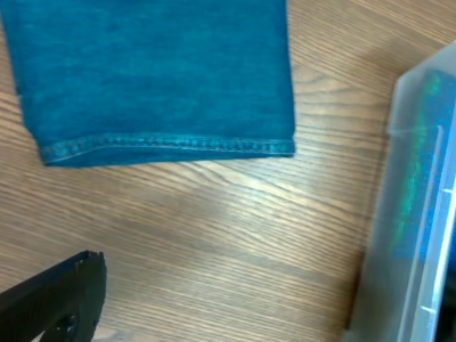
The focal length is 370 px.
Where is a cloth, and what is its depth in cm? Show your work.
Position in the image: (145, 22)
Edges: (9, 53), (286, 38)
Span in the image = sqrt((286 - 9)**2 + (53 - 38)**2) = 277 px
Actual span ~ 21.5 cm
Depth = focal length * actual span / span in the image = 370 * 21.5 / 277 = 28.7 cm
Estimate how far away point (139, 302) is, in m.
0.32
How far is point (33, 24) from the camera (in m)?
0.27
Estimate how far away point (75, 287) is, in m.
0.08
